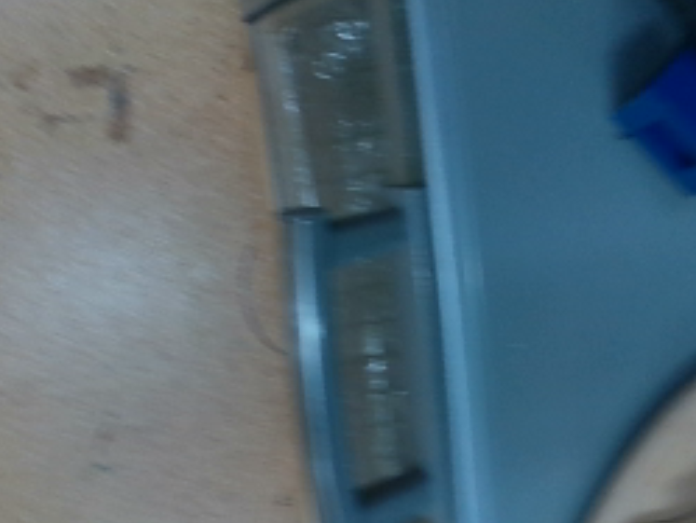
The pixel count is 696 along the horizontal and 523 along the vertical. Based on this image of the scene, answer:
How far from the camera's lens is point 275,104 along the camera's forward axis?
17.08 inches

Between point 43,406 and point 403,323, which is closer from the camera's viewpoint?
point 403,323

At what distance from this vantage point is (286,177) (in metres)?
0.44

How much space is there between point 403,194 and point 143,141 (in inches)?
10.08

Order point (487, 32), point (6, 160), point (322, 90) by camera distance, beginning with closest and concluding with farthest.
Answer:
1. point (487, 32)
2. point (322, 90)
3. point (6, 160)

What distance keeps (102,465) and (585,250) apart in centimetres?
35.8

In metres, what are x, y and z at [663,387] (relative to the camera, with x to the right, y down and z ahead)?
(0.118, 0.047, 0.320)

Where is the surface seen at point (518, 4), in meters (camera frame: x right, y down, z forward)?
(0.055, -0.083, 0.281)

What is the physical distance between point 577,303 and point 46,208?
0.33 m

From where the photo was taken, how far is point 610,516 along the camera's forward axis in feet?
1.01

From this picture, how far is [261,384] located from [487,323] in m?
0.27

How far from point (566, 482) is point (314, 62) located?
0.727 feet

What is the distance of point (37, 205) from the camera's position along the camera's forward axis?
0.50 metres

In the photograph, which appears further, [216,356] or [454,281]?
[216,356]

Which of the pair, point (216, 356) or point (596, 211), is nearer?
point (596, 211)

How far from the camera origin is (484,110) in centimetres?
28.5

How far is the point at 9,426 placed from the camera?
0.52 m

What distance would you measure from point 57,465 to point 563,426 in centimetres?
34.3

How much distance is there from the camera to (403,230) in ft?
0.97

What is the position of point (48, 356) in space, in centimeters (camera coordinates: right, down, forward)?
(-17.9, 5.7, 51.6)

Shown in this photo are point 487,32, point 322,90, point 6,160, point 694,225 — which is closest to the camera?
point 487,32

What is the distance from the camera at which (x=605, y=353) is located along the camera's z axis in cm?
31.2

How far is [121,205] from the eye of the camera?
508 millimetres
